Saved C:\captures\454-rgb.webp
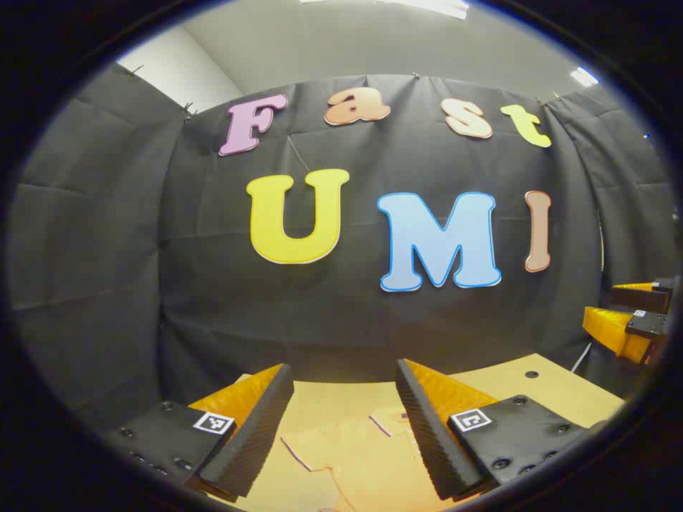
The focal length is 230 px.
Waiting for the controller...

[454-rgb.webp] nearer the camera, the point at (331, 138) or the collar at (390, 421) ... collar at (390, 421)
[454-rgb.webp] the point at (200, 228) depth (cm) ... 80
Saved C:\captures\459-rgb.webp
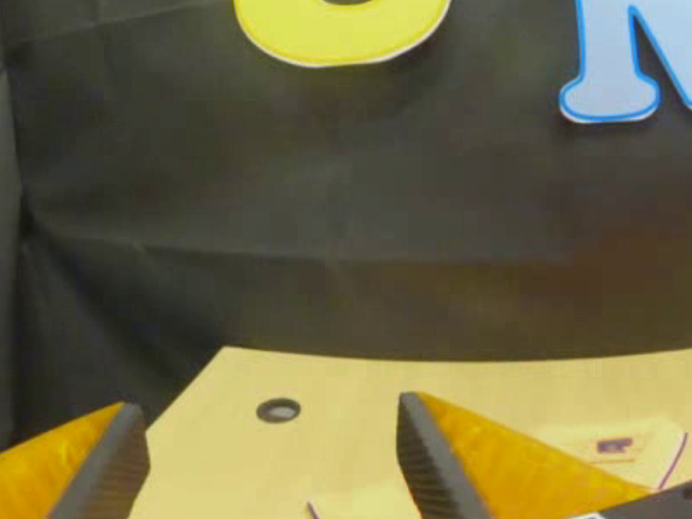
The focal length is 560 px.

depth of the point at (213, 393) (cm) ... 80
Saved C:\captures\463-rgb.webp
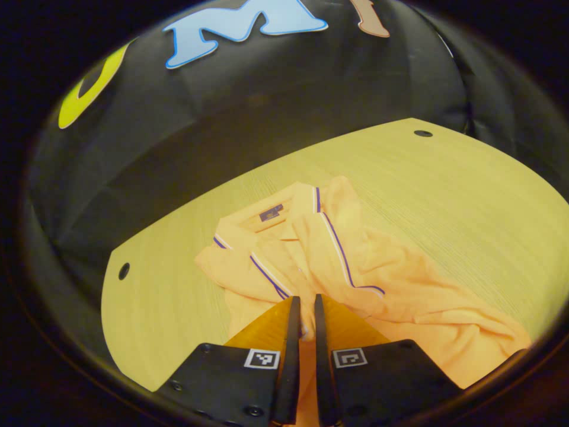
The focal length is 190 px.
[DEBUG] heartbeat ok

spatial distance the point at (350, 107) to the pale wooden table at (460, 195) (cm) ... 41
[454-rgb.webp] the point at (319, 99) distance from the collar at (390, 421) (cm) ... 142
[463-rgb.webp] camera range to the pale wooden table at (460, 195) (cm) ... 20
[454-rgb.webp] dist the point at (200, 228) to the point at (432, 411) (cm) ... 98
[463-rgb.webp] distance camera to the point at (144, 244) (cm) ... 40
